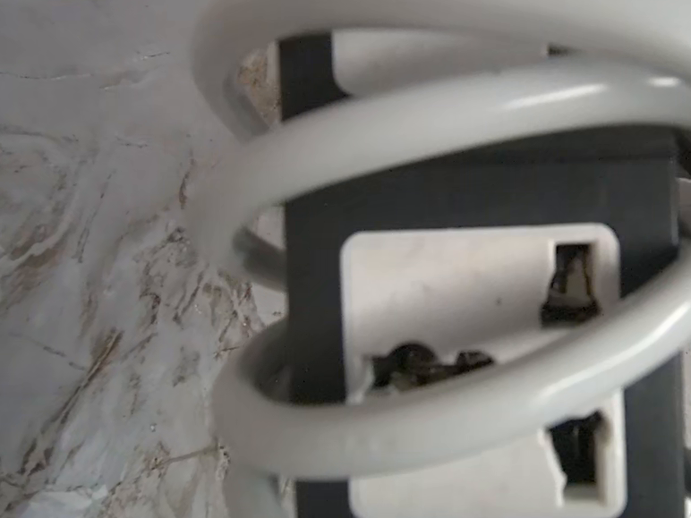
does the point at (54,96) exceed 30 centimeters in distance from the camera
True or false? true
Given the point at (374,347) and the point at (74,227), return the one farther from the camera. As for the point at (374,347) and the point at (74,227), the farther away is the point at (74,227).
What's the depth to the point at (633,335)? In camera coordinates, the point at (633,335) has a depth of 6.1 centimeters.
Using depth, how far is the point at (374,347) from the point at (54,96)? A straight line from the point at (374,347) to the point at (54,96) would be 40.7 centimeters long.
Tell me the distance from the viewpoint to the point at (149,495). The point at (149,495) is at a depth of 35.7 centimeters.
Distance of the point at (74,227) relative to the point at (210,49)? The direct distance between the point at (210,49) and the point at (74,227) works out to 34.8 centimeters.
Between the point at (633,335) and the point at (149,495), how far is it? The actual distance between the point at (149,495) and the point at (633,335) is close to 33.9 centimeters.
